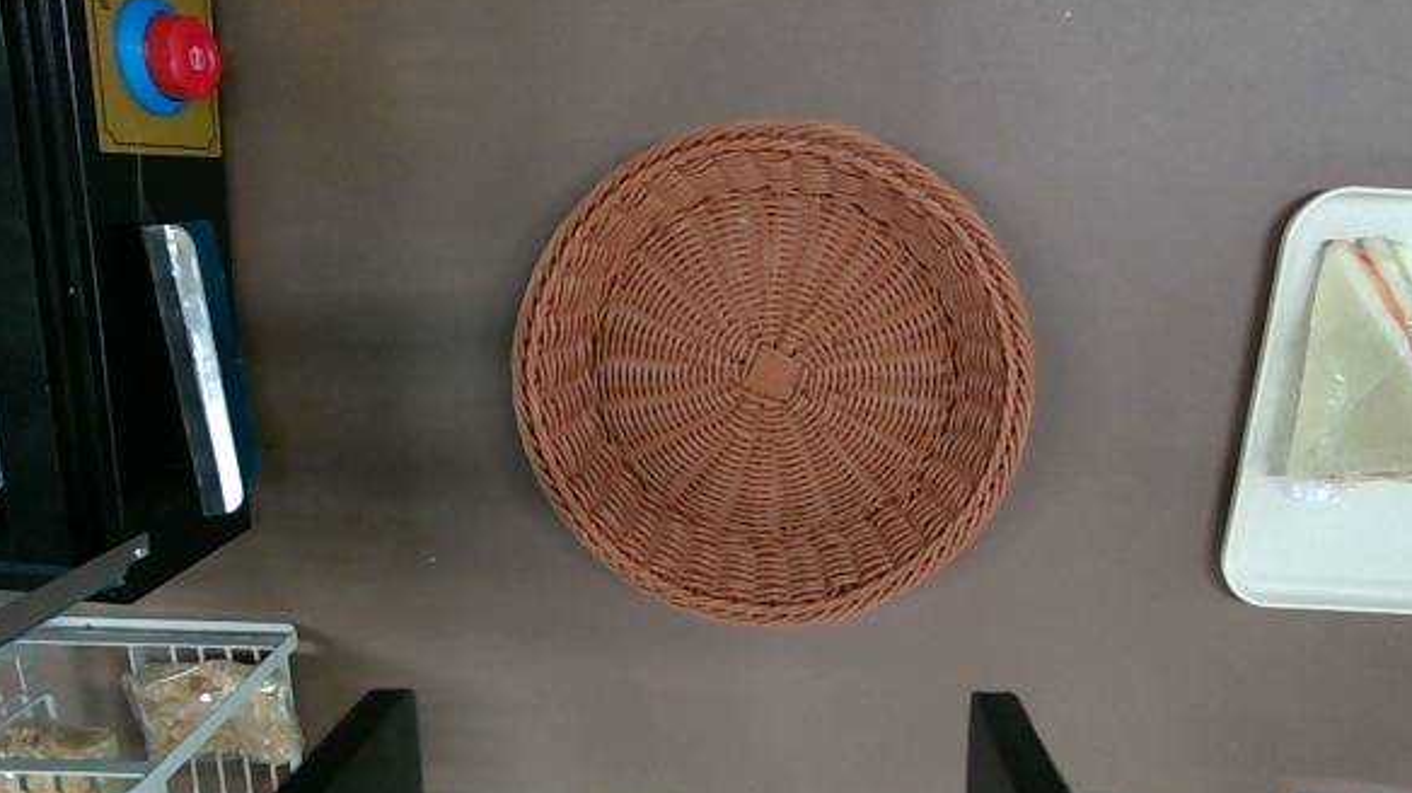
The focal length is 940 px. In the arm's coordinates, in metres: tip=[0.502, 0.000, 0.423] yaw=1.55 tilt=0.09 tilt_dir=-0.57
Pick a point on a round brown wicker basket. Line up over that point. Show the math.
Round brown wicker basket: pixel (772, 368)
Spot straight below the gripper: (778, 327)
Offset right in the image ≈ -0.003 m
Offset up in the image ≈ -0.025 m
Image right, in the arm's axes = (cos(yaw), sin(yaw)) = (cos(1.55), sin(1.55)) = (0.021, 1.000)
Image up, in the arm's axes = (-sin(yaw), cos(yaw)) = (-1.000, 0.021)
Move = offset right × image right + offset up × image up = -0.003 × (0.021, 1.000) + (-0.025) × (-1.000, 0.021) = (0.025, -0.004) m
Target = tip + move = (0.502, 0.000) + (0.025, -0.004) = (0.527, -0.004) m
Distance to move = √(0.025² + (-0.004)²) = 0.025 m
Lined up to begin with (within 0.02 m)? 0.025 ≥ 0.02, so no
